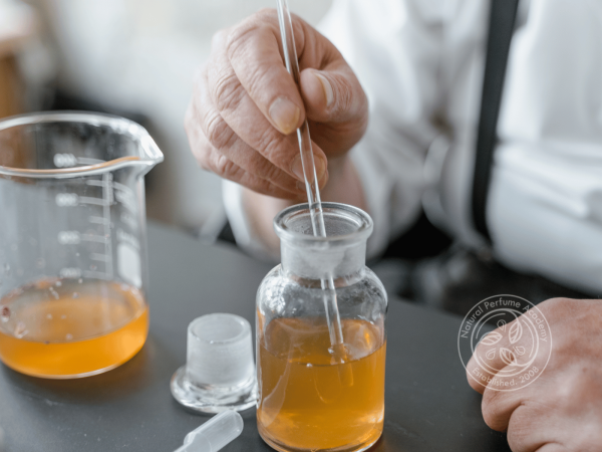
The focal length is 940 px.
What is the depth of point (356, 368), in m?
0.475
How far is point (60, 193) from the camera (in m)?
0.568
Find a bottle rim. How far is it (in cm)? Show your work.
Pixel: (329, 211)
Endpoints: (274, 225), (373, 225)
Span in the image = 373 − 274 = 99 px
True span ≈ 5.0 cm
Depth = focal length × true span / span in the image = 940 × 5.0 / 99 = 47.5 cm
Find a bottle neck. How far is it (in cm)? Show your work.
Pixel: (322, 259)
Endpoints: (281, 258), (365, 259)
Span in the image = √((365 − 281)² + (259 − 258)²) = 84 px
True span ≈ 4.2 cm
Depth = focal length × true span / span in the image = 940 × 4.2 / 84 = 47.0 cm
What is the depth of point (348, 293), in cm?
48.0
